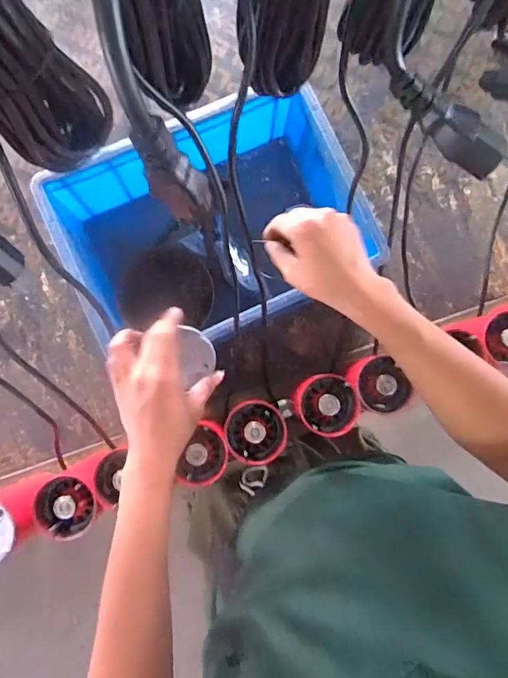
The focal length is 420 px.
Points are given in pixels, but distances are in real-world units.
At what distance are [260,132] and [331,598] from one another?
25.69 inches

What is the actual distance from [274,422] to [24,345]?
436 millimetres

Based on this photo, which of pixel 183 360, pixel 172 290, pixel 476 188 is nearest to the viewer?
pixel 183 360

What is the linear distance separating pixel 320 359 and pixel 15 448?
1.699ft

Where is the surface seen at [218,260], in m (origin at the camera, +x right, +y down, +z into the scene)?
(-0.054, -0.119, 0.644)

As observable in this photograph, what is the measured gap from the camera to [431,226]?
741 mm

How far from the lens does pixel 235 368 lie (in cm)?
67.3

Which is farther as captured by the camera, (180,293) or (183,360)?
(180,293)

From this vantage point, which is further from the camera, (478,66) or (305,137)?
(478,66)

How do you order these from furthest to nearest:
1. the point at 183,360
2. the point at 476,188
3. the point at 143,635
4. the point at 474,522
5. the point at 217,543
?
the point at 476,188 > the point at 217,543 > the point at 183,360 > the point at 143,635 > the point at 474,522

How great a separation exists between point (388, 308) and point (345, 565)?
234 mm

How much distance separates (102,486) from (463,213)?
72.1 cm

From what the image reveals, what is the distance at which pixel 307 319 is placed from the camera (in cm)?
70.9

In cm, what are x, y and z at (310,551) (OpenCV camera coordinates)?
(4.8, 18.1, 36.1)

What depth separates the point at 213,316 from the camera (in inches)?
25.32

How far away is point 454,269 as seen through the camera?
743 millimetres

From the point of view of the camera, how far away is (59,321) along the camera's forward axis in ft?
2.28

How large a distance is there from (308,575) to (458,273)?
0.59 m

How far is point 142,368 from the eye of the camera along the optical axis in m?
0.44

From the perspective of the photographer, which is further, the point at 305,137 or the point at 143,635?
the point at 305,137

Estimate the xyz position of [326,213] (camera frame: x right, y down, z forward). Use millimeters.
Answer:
(74, -127, 431)

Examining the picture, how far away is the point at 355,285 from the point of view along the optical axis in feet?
1.37

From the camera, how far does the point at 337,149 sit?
0.58 metres
